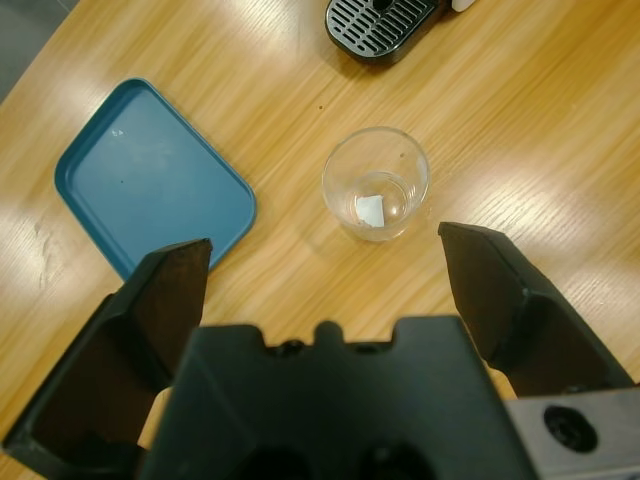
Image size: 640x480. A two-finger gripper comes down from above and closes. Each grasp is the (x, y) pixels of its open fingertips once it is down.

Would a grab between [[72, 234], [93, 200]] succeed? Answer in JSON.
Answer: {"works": true}

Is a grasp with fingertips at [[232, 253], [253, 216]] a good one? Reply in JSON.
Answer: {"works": false, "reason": "slips"}

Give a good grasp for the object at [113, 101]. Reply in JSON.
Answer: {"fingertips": [[158, 125], [186, 90]]}

